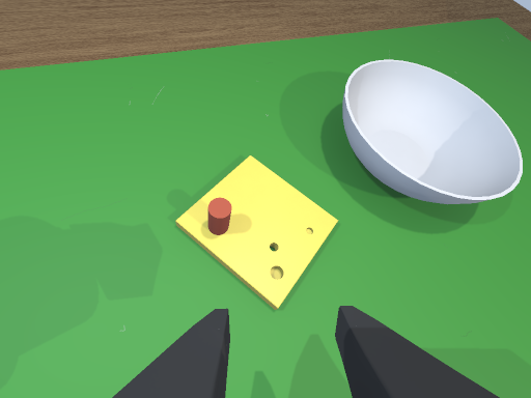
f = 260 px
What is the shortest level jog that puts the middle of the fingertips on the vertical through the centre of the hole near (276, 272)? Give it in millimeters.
47

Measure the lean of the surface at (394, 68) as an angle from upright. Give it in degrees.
15

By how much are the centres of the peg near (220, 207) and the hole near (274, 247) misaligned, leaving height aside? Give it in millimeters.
48

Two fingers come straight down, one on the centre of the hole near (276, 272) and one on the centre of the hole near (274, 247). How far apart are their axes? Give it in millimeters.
20

